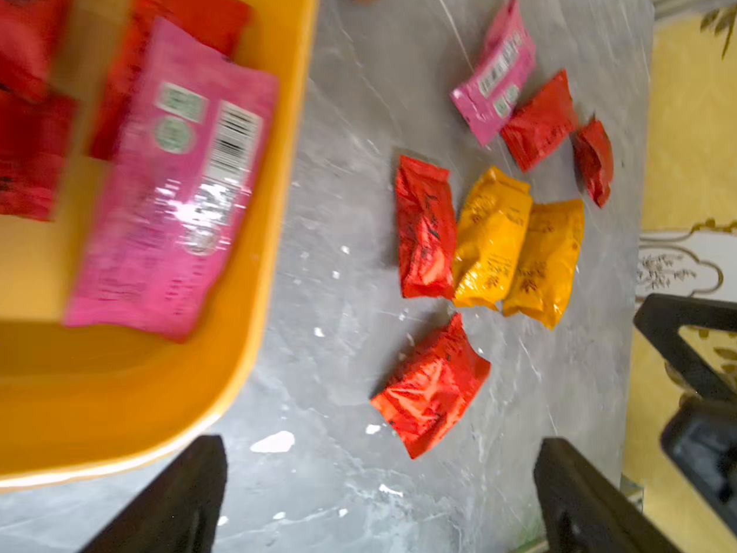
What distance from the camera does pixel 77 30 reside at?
0.177m

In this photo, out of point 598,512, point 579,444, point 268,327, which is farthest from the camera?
point 579,444

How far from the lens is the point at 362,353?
298mm

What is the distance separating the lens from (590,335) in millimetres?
511

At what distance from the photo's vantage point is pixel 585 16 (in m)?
0.469

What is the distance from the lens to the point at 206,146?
0.559 feet

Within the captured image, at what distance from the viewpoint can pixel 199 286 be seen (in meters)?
0.192

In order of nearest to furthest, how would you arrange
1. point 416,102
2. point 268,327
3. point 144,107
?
point 144,107 → point 268,327 → point 416,102

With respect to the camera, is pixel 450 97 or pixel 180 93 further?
pixel 450 97

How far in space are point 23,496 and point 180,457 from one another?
16.3 cm

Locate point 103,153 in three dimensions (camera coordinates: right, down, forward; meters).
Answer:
(-0.125, -0.055, 0.183)

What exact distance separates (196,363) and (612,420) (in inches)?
22.61

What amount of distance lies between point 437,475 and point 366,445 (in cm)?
8.9

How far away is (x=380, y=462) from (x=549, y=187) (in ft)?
1.056

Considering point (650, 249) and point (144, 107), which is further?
point (650, 249)

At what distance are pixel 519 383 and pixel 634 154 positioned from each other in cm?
39.2

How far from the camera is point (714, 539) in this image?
0.564 m

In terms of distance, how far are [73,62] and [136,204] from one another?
0.265ft

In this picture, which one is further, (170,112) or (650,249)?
(650,249)

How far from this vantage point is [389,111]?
295 millimetres

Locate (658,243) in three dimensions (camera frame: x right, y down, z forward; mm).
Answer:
(469, -52, 628)

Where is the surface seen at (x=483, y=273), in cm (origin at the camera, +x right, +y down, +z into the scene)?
(9.6, -0.4, 32.9)

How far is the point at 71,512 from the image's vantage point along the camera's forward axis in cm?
20.1
